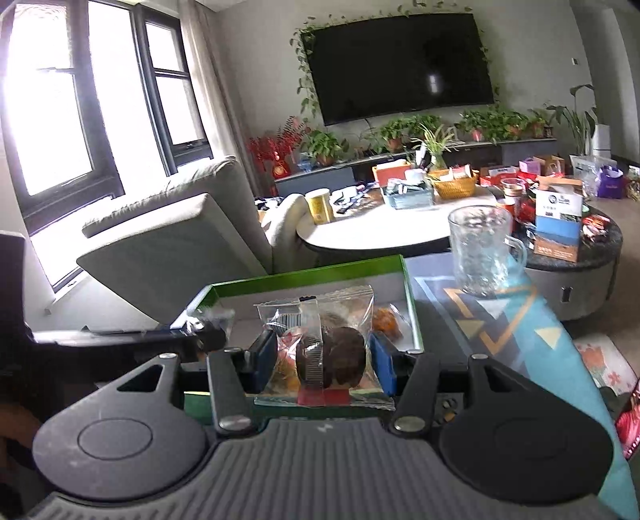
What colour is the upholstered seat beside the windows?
The seat is grey.

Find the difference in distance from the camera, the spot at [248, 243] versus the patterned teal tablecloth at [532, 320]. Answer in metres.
How much farther the spot at [248, 243] is than the patterned teal tablecloth at [532, 320] from the camera: 0.518 meters.

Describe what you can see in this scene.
A gripper is holding a clear-wrapped snack over an open box on a table with a patterned blue cloth. Behind it is a living room with a grey sofa or armchair by large windows and round coffee tables covered in assorted items. A television hangs on the far wall above a row of potted plants.

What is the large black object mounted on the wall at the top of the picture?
A television

